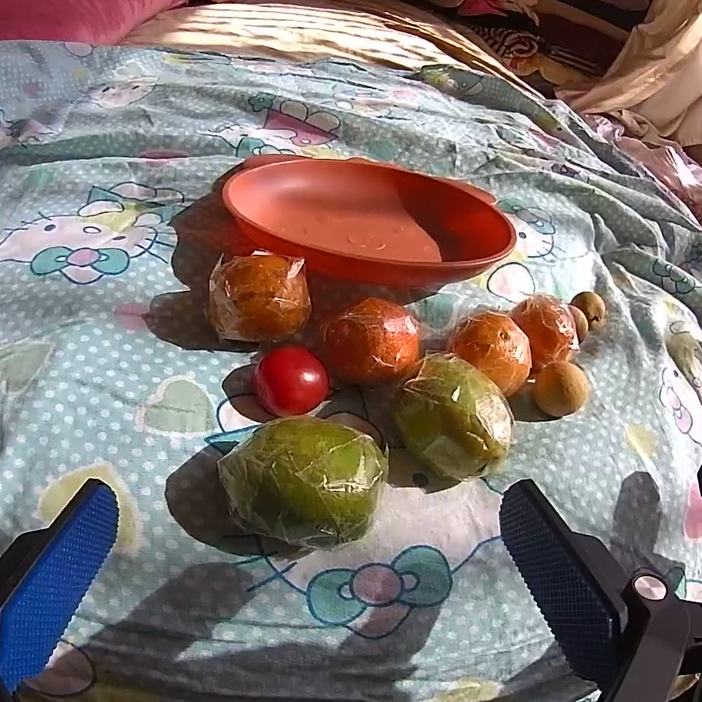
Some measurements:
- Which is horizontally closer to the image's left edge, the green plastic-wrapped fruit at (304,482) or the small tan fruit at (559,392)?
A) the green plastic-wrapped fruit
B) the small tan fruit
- A
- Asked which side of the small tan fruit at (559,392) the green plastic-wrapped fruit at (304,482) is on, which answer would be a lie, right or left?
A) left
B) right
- B
